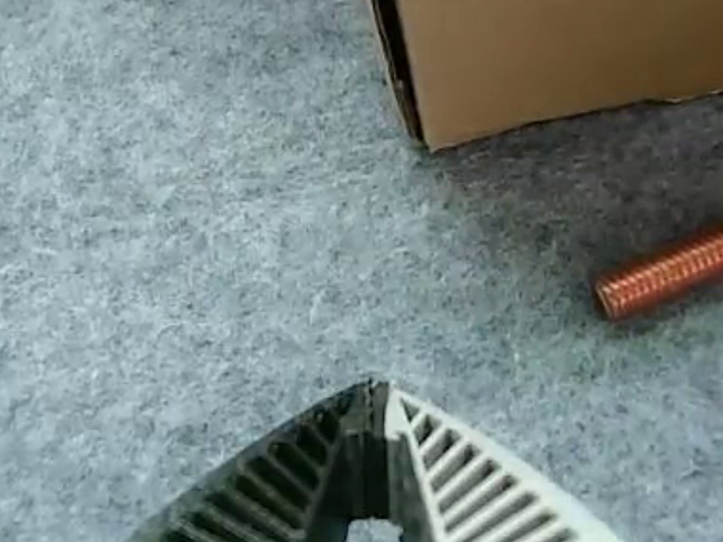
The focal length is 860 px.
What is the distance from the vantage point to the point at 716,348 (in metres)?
0.15

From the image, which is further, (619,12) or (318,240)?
(318,240)

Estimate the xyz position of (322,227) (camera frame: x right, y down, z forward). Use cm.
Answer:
(-0.8, -0.9, 17.0)

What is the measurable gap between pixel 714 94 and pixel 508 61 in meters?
0.05

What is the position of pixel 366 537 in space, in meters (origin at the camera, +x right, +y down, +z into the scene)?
(0.001, 0.046, 0.147)

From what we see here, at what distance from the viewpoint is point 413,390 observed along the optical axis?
0.15m

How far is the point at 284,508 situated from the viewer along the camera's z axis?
101mm

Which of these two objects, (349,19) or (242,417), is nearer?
(242,417)

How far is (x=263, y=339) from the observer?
6.42 inches

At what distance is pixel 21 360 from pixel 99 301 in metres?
0.02

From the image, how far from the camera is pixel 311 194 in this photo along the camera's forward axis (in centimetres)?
17.3

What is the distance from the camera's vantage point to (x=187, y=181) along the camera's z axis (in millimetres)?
179

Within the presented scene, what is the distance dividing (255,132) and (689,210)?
0.291ft

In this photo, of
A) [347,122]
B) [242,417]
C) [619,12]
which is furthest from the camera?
[347,122]

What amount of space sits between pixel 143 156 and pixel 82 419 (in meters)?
0.06

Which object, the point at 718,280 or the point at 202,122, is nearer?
the point at 718,280

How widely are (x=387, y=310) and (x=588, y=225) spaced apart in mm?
42

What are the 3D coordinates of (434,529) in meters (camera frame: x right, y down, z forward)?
(0.008, 0.028, 0.094)

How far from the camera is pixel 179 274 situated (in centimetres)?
17.1

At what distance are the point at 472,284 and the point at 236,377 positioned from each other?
1.86 inches

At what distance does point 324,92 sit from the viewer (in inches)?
7.19

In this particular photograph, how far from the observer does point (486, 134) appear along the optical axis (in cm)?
16.9

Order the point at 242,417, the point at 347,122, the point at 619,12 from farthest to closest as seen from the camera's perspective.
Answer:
the point at 347,122
the point at 242,417
the point at 619,12
